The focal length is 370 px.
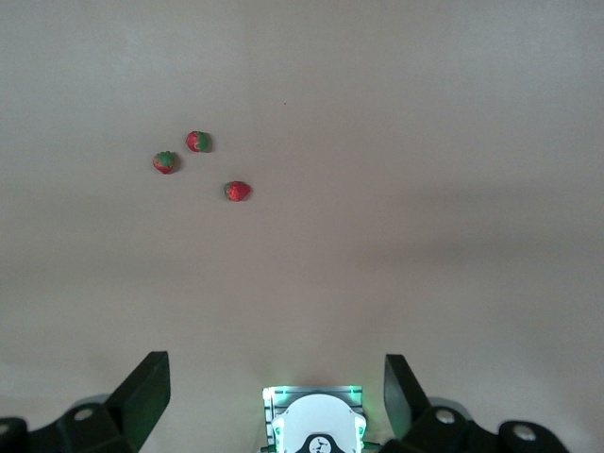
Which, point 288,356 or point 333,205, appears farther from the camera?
point 288,356

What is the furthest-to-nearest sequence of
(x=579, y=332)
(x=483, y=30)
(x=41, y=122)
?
1. (x=579, y=332)
2. (x=41, y=122)
3. (x=483, y=30)

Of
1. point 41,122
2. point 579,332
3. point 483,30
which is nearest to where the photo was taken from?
point 483,30

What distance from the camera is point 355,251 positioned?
24.51 inches

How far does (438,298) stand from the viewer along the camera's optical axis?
2.128ft

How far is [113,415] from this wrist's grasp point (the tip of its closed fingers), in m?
0.071

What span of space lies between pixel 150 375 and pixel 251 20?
0.514 m

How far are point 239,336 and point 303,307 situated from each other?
5.38 inches

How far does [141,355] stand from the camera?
0.703 m

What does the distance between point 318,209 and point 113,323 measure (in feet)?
1.447

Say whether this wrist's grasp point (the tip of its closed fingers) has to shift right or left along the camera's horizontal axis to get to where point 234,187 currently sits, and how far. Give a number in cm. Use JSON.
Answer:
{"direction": "left", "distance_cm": 9.7}

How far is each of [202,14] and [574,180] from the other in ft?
2.029

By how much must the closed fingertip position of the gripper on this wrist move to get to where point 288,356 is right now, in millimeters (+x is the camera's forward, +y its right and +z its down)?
(533, -20, 185)

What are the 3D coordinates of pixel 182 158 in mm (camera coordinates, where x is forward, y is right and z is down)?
(577, -193, -111)

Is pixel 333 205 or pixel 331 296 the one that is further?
pixel 331 296

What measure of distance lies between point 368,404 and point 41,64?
81.4cm

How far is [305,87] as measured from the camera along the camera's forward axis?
0.538 m

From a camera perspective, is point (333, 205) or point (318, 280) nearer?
point (333, 205)

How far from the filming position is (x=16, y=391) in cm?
73.9

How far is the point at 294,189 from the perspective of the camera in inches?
23.20

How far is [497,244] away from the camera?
2.011 feet

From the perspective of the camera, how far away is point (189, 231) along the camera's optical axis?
2.025 feet

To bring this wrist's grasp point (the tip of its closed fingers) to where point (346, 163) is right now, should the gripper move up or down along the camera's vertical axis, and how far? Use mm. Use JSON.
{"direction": "up", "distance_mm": 161}

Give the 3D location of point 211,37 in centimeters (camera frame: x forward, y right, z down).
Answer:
(51.9, -13.2, -27.3)

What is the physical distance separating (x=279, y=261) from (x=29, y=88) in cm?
46.8

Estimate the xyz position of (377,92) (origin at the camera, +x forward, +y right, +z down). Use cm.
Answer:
(53.9, 10.7, -20.0)

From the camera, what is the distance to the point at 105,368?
2.347 ft
